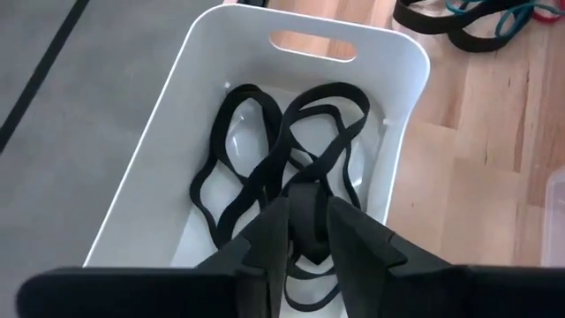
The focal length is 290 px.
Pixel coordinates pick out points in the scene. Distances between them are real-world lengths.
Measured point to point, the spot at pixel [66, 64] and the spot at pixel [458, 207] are 68.0 inches apart.
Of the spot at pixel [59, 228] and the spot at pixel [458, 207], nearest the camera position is the spot at pixel [458, 207].
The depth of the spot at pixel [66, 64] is 53.7 inches.
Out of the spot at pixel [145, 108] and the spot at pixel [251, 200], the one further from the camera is the spot at pixel [145, 108].
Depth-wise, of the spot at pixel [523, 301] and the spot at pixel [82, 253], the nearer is the spot at pixel [523, 301].
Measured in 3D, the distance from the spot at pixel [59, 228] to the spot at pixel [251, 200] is 52.6 inches.
